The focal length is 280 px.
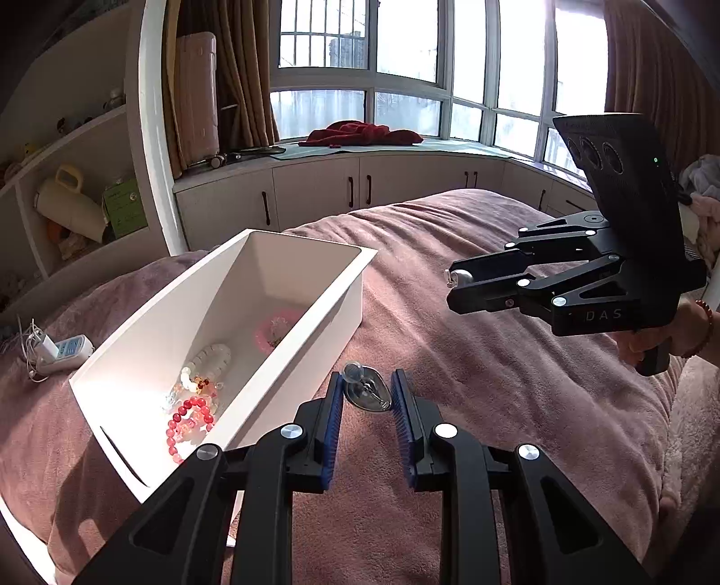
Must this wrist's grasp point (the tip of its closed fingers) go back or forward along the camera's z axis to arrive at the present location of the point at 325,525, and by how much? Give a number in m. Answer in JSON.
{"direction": "forward", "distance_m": 0.033}

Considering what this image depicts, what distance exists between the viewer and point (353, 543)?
0.151 m

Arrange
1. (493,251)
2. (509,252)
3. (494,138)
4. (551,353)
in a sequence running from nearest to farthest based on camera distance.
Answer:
1. (509,252)
2. (551,353)
3. (493,251)
4. (494,138)

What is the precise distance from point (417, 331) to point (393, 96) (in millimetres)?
1860

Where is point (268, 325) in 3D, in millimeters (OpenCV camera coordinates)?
(-119, 18, 335)

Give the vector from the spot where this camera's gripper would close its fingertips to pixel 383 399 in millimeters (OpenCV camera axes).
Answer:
(9, 4, -13)

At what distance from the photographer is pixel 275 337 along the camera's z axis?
0.318 metres

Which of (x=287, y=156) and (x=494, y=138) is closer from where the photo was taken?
(x=287, y=156)

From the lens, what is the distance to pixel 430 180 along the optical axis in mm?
1214

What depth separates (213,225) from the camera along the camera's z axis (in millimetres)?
848

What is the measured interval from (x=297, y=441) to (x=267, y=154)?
4.101 ft

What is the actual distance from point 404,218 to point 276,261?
32.3cm

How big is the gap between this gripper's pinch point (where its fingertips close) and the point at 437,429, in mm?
57

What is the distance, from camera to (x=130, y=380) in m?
0.198

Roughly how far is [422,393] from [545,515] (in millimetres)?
221

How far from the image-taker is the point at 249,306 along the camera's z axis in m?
0.356

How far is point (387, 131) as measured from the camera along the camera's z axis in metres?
1.184

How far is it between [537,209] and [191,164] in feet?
5.854

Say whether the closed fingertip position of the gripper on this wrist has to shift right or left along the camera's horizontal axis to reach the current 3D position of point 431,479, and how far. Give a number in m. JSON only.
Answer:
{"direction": "right", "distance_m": 0.020}

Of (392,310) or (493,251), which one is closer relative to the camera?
(392,310)

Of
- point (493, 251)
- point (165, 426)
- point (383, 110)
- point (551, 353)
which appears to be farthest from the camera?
point (383, 110)

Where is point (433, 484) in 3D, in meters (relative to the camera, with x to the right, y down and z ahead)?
(0.020, 0.050, 0.067)

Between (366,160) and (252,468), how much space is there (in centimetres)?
114.7

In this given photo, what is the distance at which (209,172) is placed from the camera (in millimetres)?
837

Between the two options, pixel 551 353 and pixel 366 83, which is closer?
pixel 551 353

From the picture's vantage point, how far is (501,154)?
146.7 cm

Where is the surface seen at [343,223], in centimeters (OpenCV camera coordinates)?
(-4.1, -17.8, 54.5)
